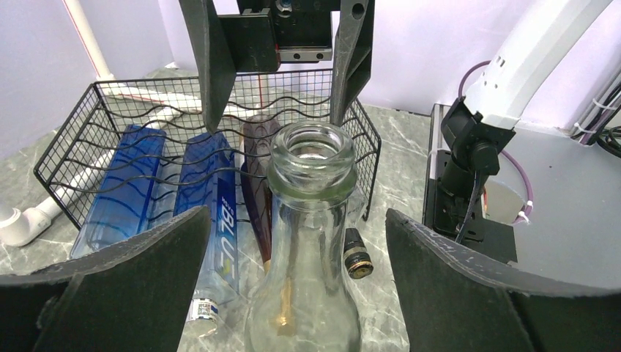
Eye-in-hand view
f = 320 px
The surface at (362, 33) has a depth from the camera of 217 millimeters.
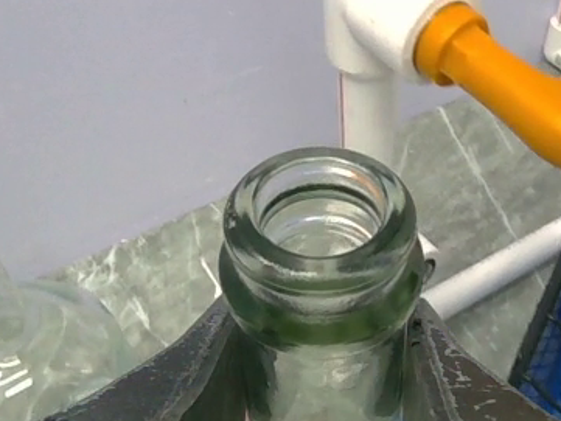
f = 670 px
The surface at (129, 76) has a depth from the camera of 484 millimeters.
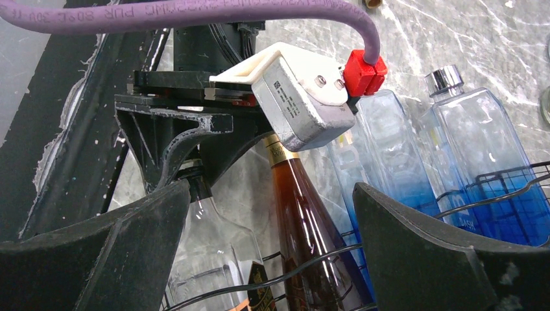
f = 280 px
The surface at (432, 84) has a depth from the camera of 292 millimeters.
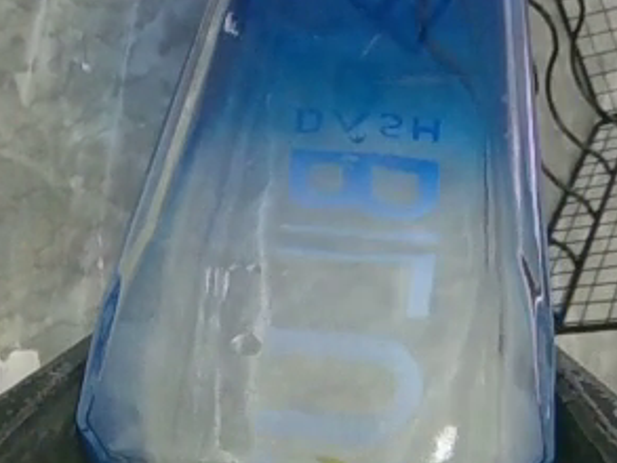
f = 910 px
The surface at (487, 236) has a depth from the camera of 129 millimeters.
